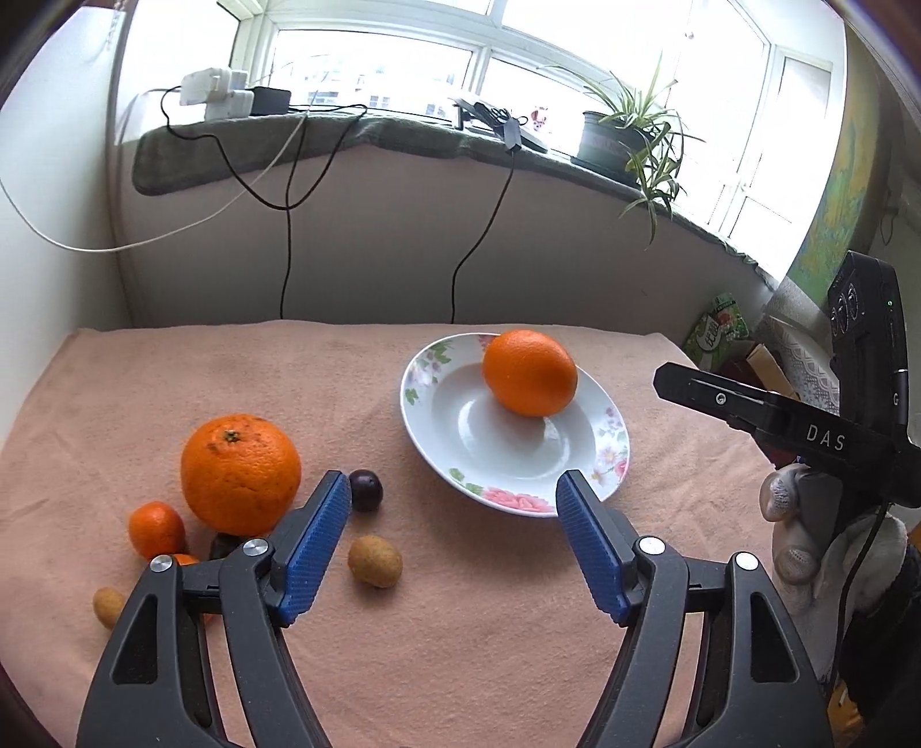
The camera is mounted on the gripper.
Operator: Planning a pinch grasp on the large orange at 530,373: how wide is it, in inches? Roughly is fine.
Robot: 3
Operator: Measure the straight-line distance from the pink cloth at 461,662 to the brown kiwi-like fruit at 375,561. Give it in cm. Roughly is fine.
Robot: 7
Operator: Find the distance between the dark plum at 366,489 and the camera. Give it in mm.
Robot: 196
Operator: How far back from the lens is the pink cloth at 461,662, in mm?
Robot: 142
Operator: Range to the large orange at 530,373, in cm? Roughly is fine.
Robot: 25
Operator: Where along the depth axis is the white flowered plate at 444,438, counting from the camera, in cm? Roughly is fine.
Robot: 24
